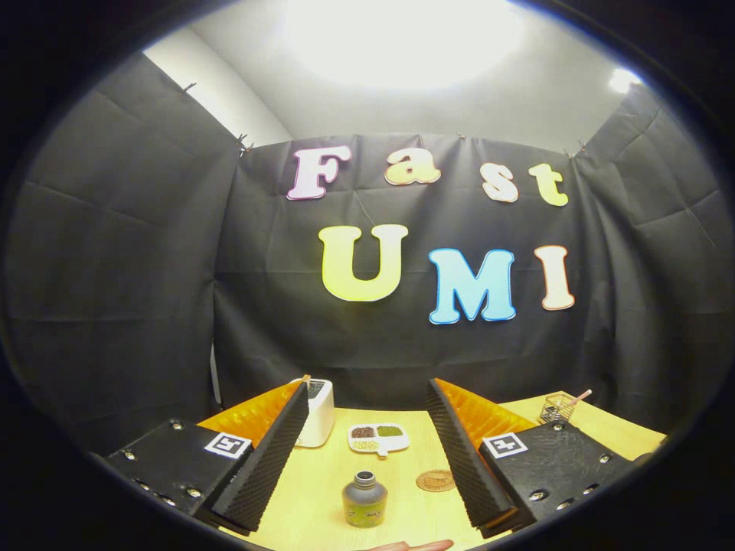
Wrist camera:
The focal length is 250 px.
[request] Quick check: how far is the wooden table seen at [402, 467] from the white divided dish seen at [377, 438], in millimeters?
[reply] 149 mm
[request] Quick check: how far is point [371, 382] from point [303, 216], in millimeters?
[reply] 725 mm
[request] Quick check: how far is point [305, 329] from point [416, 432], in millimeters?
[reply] 521 mm
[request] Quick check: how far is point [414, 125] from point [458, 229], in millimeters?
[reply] 1751 mm
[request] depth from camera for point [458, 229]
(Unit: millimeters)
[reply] 866 mm
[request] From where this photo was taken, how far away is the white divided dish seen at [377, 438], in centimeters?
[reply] 51.6 cm
